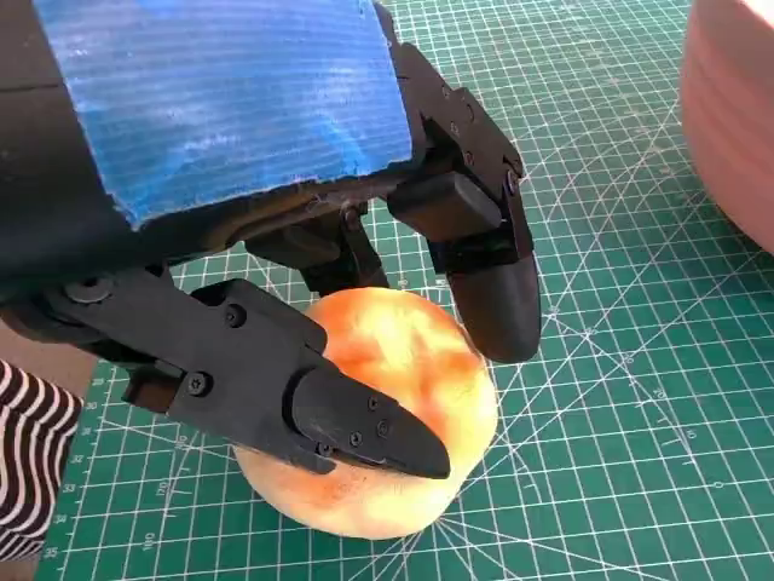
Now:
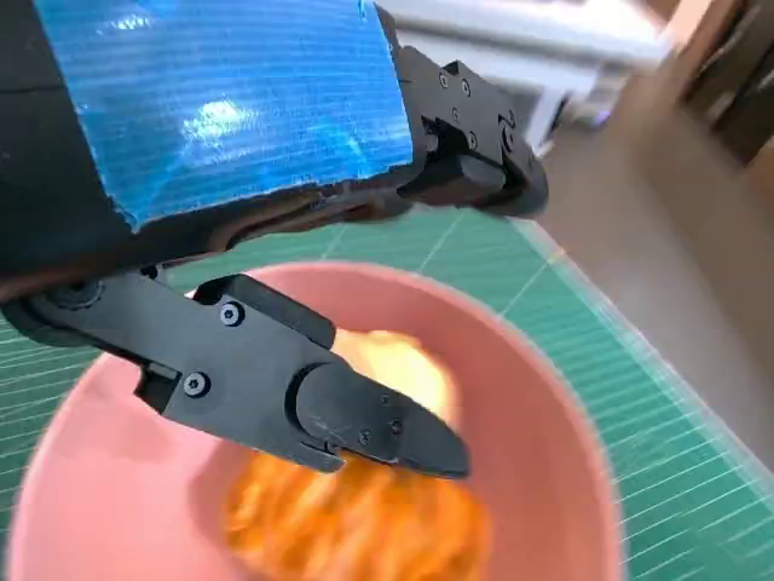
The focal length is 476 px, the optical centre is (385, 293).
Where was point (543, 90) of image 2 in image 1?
out of view
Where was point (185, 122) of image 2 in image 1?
moved
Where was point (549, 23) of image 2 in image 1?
out of view
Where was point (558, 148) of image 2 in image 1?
out of view
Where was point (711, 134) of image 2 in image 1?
out of view
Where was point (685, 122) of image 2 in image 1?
out of view
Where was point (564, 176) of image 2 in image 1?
out of view
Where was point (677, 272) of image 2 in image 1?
out of view
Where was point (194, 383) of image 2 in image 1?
on the gripper
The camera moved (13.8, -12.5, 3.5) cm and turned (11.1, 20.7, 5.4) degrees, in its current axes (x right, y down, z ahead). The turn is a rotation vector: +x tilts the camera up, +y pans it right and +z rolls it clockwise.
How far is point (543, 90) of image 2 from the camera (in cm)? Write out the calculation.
Same point in image 1: out of view, so can't triangulate
Depth: about 99.6 cm
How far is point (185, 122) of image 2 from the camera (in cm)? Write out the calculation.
Same point in image 1: it moved, so can't triangulate
Depth: about 5.6 cm
